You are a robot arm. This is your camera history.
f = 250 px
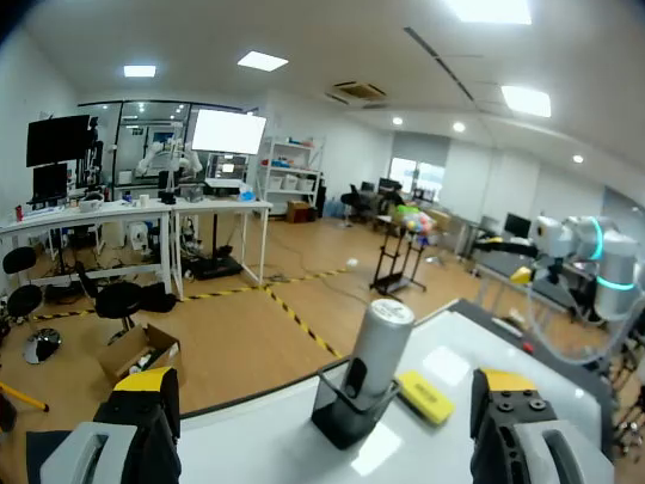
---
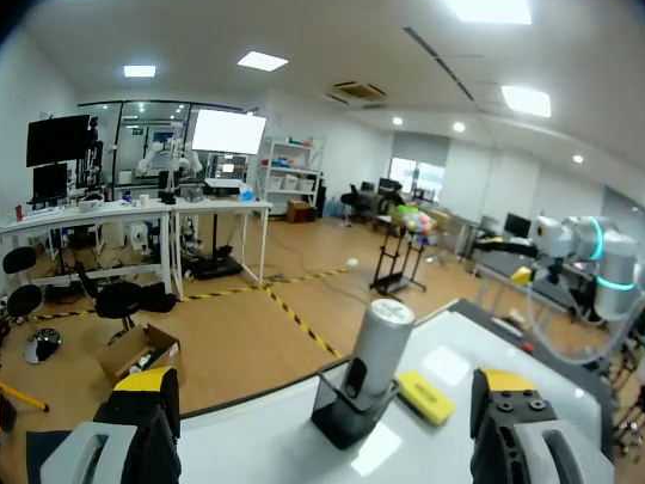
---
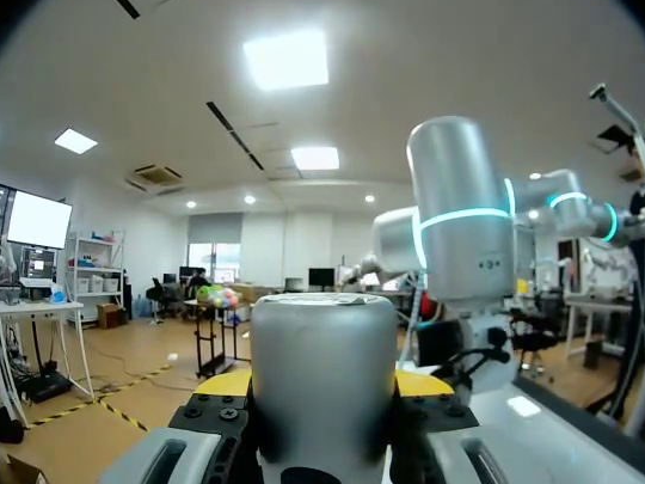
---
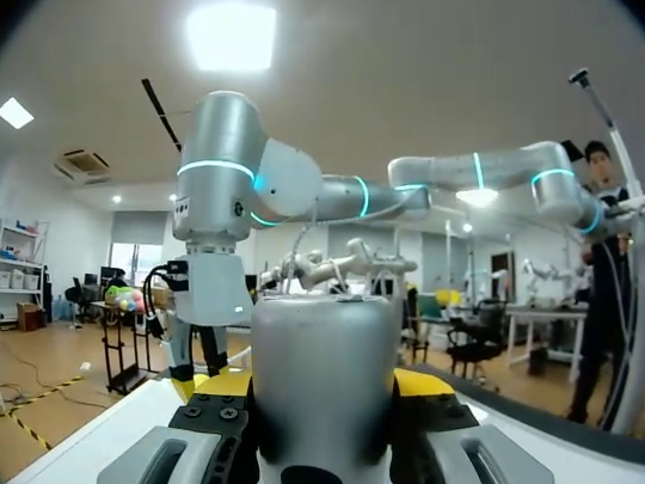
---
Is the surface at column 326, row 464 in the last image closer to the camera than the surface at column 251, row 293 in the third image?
Yes.
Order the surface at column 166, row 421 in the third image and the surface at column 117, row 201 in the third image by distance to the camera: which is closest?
surface at column 166, row 421 in the third image
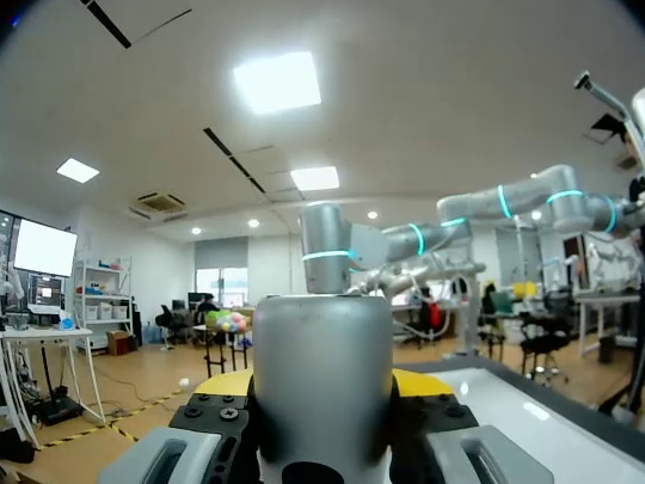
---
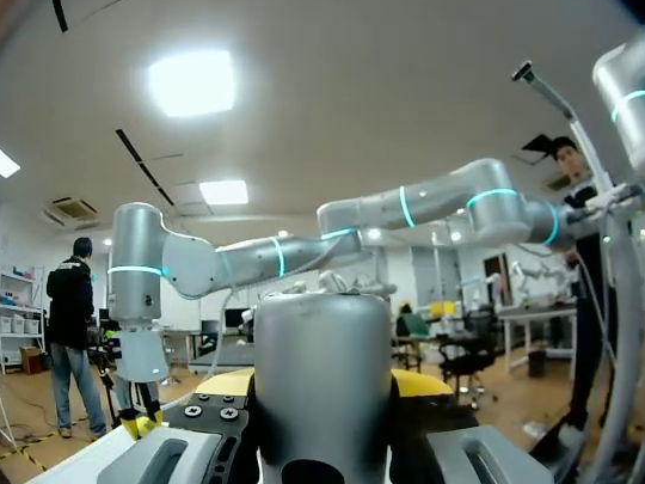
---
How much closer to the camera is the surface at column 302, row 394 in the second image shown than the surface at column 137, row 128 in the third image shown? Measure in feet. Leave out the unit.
5.9
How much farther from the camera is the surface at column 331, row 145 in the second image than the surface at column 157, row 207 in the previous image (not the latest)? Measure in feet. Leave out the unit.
4.6
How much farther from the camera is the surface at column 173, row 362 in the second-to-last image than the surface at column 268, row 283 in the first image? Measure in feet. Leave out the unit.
2.3
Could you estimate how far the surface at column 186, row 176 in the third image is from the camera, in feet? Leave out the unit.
12.0
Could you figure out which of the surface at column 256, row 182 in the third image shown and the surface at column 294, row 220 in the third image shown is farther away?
surface at column 294, row 220 in the third image shown
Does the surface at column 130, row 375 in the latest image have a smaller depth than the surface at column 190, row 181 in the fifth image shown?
Yes.
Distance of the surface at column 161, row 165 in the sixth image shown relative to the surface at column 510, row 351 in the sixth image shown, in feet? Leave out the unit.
15.5
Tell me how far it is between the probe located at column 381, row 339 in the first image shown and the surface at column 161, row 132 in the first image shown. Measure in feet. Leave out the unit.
19.1
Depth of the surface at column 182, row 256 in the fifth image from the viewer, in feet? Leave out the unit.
17.7
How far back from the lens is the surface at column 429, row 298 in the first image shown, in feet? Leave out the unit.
8.3
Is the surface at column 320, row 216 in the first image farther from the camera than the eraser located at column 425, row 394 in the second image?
Yes.
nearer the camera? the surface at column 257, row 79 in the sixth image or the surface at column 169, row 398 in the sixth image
surface at column 257, row 79 in the sixth image
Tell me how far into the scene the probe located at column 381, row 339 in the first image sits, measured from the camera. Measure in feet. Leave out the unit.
0.7
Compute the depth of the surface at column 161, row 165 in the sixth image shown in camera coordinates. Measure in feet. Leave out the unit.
7.6
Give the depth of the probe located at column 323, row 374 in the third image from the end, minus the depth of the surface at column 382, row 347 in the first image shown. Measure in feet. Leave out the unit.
-0.5
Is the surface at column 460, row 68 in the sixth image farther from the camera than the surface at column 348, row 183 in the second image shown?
No.
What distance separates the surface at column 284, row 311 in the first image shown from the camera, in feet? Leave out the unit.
6.2
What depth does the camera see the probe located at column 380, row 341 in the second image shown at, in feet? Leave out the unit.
0.7
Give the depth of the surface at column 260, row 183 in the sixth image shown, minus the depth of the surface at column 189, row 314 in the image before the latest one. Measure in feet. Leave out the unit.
-4.8
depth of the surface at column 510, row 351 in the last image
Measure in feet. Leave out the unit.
7.7
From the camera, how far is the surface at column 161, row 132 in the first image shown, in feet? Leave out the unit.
13.8
